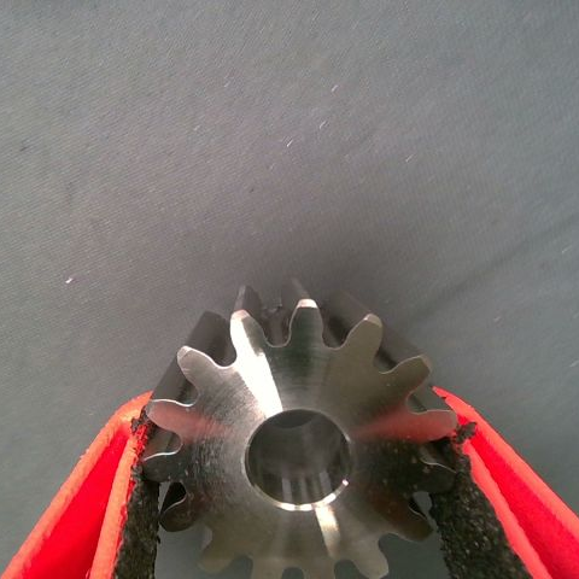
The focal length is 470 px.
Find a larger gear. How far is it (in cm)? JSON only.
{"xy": [297, 445], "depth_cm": 8.2}
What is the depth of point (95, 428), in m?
0.134
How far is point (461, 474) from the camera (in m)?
0.070
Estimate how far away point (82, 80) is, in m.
0.116
